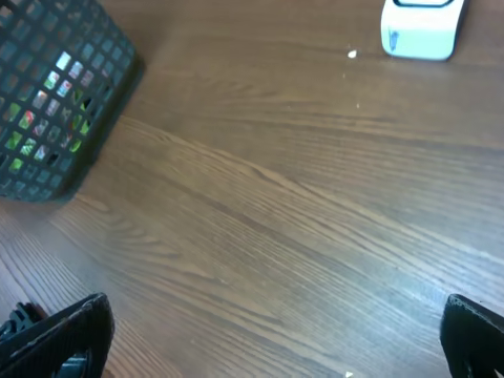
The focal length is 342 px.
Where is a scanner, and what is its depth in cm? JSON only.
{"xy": [420, 25], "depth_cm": 40.6}
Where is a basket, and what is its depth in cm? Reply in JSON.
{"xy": [27, 95], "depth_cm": 51.0}
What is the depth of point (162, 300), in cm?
47.3
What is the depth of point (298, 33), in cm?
55.6
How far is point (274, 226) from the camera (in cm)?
44.6
